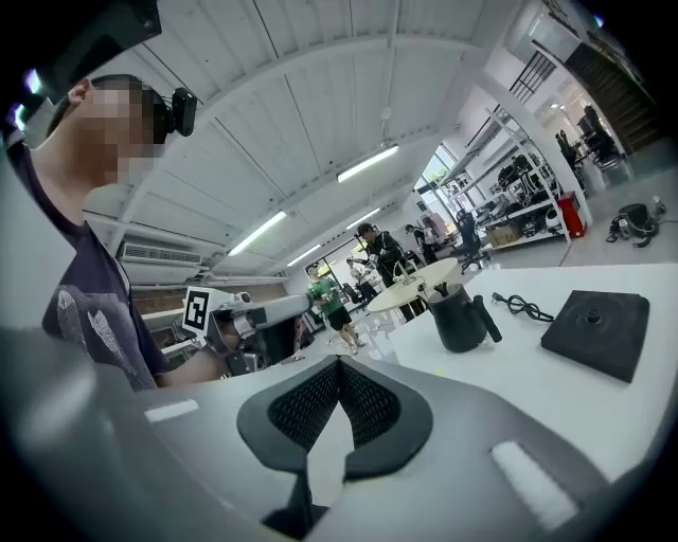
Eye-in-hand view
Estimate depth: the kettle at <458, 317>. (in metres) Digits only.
0.33
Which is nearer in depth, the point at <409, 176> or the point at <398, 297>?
point at <398, 297>
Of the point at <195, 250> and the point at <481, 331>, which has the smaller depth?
point at <481, 331>
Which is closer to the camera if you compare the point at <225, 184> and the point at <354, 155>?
point at <225, 184>
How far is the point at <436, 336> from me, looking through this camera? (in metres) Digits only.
0.48
